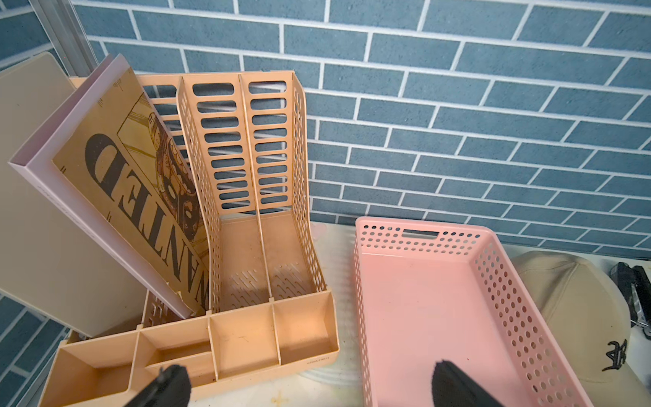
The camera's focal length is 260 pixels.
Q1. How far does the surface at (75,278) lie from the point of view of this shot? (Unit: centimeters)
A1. Around 27.0 centimeters.

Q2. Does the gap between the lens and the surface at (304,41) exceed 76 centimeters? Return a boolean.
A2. false

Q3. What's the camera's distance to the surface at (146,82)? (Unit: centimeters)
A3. About 34.5 centimeters.

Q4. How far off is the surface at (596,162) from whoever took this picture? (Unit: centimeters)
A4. Its depth is about 47.4 centimeters.

